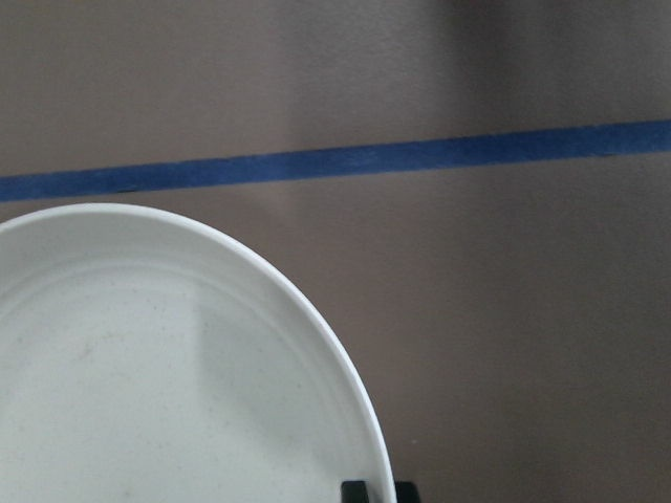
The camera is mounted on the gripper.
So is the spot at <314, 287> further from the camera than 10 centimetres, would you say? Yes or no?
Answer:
yes
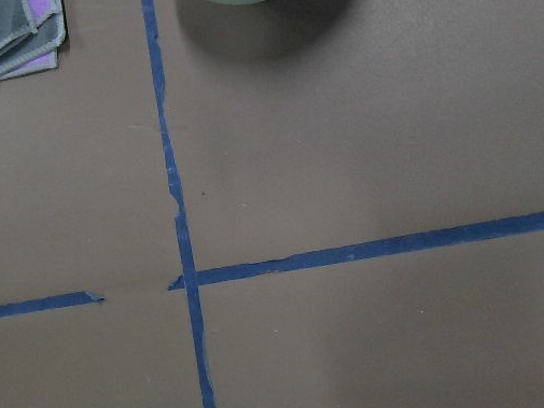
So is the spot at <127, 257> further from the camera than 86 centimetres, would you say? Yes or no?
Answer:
no
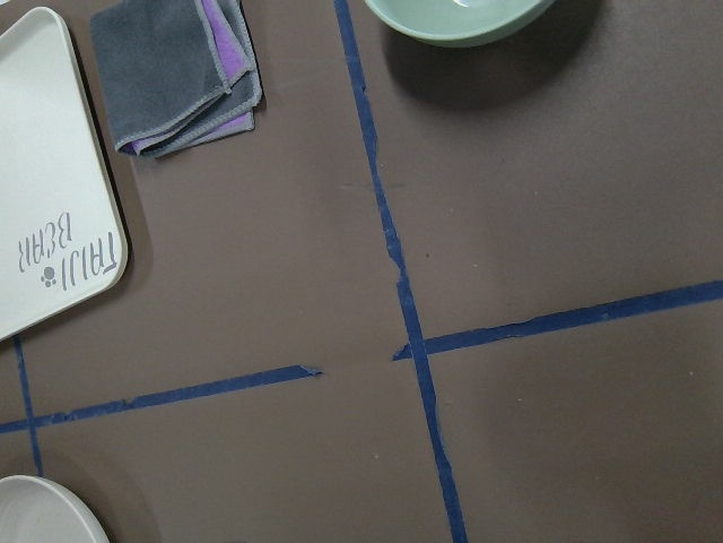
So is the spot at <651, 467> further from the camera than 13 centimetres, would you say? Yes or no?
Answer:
yes
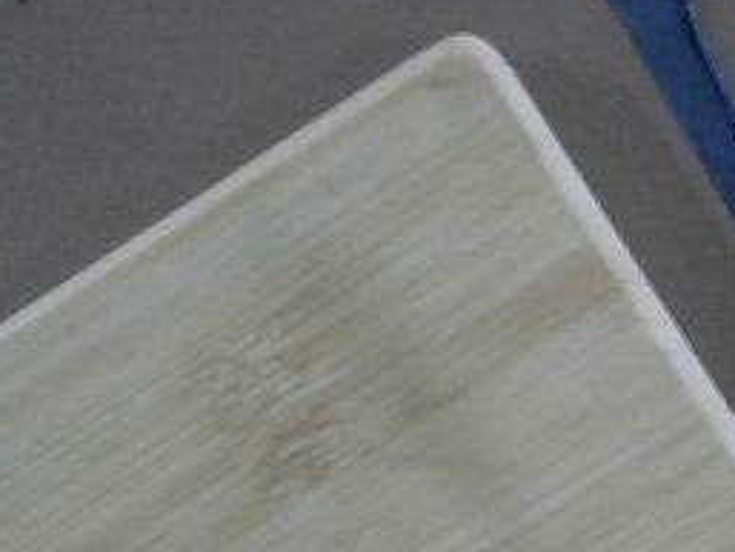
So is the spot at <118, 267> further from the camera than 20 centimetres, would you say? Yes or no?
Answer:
no
